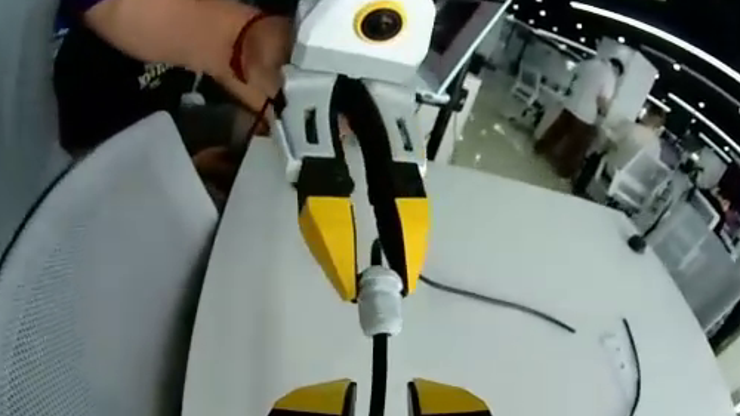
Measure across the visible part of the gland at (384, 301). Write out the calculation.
Actual size ≈ 1.9 cm
Edge pixels: (357, 301), (401, 301)
Apparent size = 401 − 357 = 44 px
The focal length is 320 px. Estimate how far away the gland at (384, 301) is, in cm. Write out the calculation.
Distance = focal length × actual size / apparent size = 320 × 1.9 / 44 = 13.8 cm
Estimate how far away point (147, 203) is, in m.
0.27
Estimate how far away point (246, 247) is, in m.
0.37
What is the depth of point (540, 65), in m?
4.05
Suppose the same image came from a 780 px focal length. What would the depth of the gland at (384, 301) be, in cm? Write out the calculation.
Distance = focal length × actual size / apparent size = 780 × 1.9 / 44 = 33.7 cm
